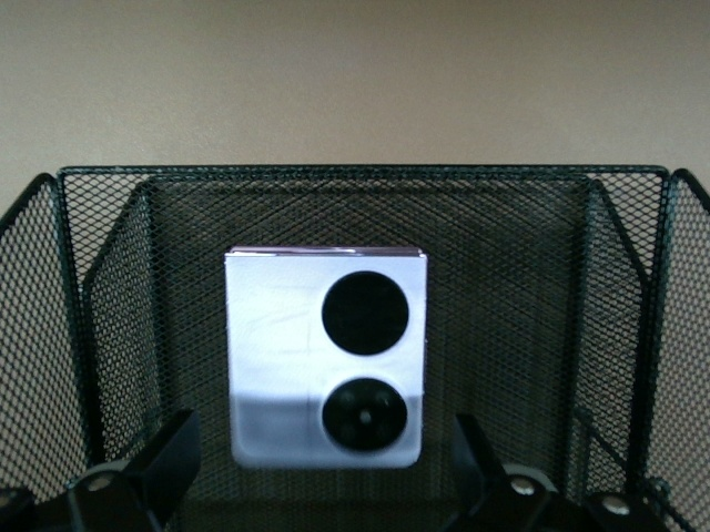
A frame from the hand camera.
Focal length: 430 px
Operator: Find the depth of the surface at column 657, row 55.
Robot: 22.3 cm
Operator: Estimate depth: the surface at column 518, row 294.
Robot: 24.2 cm
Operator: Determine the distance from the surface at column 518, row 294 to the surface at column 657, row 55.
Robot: 14.4 cm
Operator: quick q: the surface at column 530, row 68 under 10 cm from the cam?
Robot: No
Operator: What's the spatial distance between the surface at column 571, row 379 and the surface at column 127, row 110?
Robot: 29.2 cm
